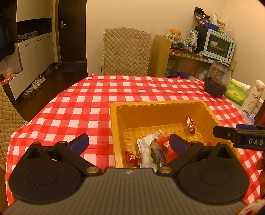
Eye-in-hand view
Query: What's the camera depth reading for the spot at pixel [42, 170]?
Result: 0.049m.
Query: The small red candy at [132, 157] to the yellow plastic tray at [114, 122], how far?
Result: 0.078m.
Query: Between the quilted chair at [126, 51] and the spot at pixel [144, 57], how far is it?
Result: 0.175m.
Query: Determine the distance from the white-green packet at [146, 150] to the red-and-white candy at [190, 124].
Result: 0.160m.
